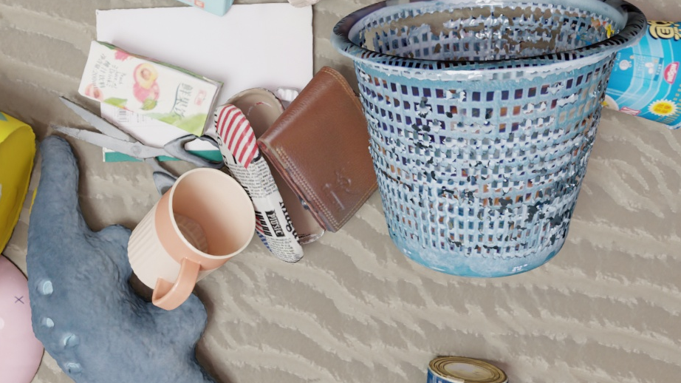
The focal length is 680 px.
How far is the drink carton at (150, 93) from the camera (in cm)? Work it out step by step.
Opposite edges: (84, 67), (211, 111)
Real size ≈ 12.6 cm
Apparent size = √((211 - 84)² + (111 - 67)²) = 134 px
Depth = focal length · real size / apparent size = 680 · 12.6 / 134 = 63.9 cm
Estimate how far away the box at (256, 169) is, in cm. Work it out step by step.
Opposite edges: (238, 92), (294, 262)
Real size ≈ 16.4 cm
Apparent size = √((294 - 238)² + (262 - 92)²) = 179 px
Depth = focal length · real size / apparent size = 680 · 16.4 / 179 = 62.3 cm
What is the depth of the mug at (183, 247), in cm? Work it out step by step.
Opposite edges: (137, 278), (241, 186)
Real size ≈ 12.4 cm
Apparent size = √((241 - 137)² + (278 - 186)²) = 139 px
Depth = focal length · real size / apparent size = 680 · 12.4 / 139 = 60.7 cm
